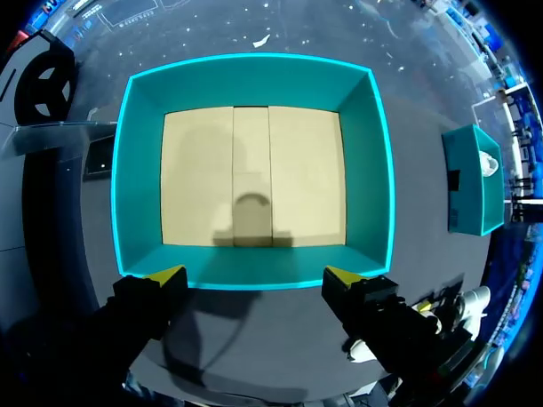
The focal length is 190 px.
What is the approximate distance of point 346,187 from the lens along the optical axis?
0.342 meters

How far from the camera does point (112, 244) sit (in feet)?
1.017

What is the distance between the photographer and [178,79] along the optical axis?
8.49 inches

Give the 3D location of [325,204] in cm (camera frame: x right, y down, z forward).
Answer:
(10.1, 0.3, 34.1)

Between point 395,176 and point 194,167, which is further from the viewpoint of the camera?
point 395,176

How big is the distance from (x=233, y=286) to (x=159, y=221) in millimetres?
214

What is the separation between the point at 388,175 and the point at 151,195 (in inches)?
14.78

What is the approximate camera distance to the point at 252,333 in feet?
1.116

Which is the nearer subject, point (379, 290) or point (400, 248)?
point (379, 290)

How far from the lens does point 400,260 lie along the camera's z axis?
1.198 ft

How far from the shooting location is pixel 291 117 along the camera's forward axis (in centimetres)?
33.0

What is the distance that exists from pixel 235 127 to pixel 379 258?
0.324 metres

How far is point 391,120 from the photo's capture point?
353 millimetres

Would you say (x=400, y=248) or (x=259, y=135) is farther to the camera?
(x=400, y=248)

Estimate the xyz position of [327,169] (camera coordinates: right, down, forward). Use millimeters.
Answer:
(105, -64, 340)

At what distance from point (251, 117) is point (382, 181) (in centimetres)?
25.0

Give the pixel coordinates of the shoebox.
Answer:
(377,167)

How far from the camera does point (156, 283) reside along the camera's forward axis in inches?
2.76
